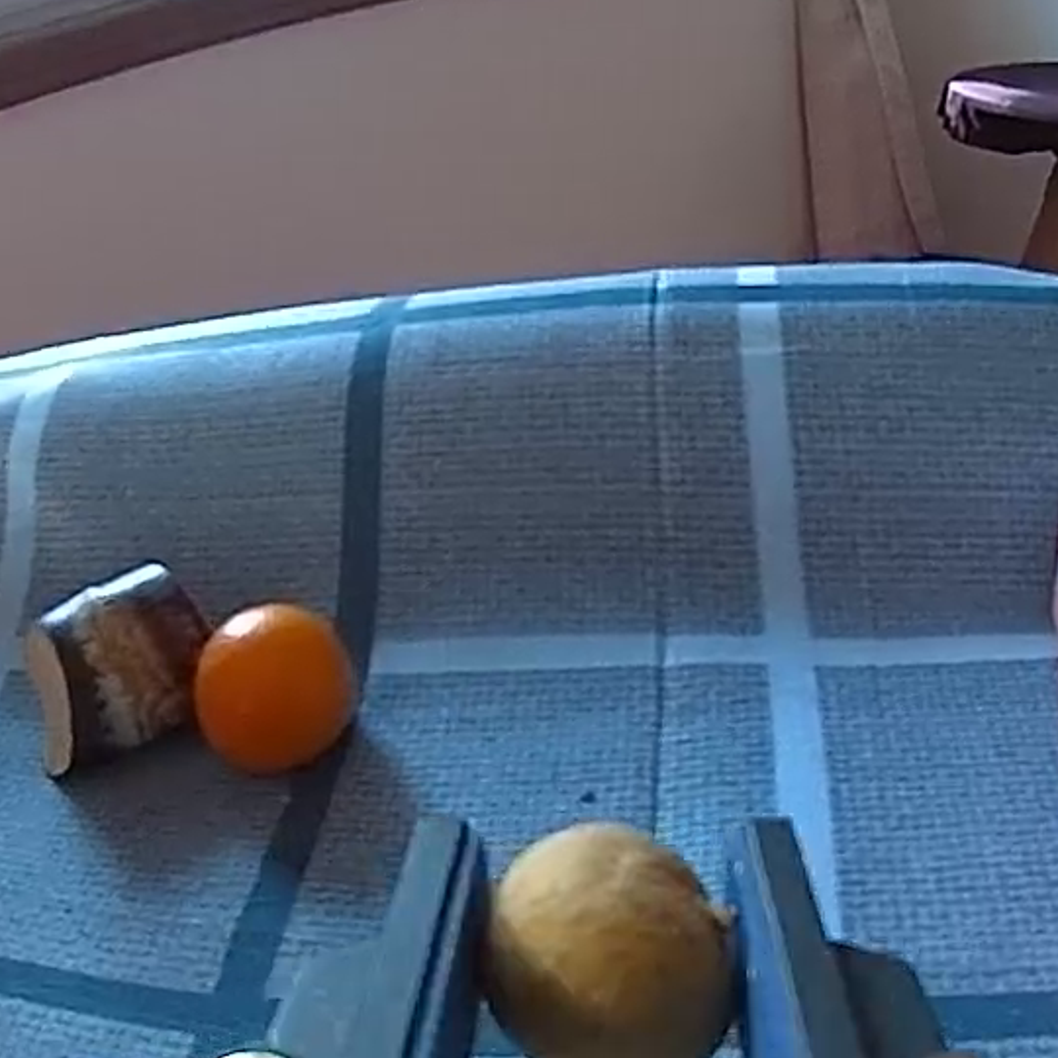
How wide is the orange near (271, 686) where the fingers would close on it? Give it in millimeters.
35 mm

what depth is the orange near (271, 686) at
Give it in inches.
9.7 in

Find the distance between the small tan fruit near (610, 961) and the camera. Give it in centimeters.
10.2 cm

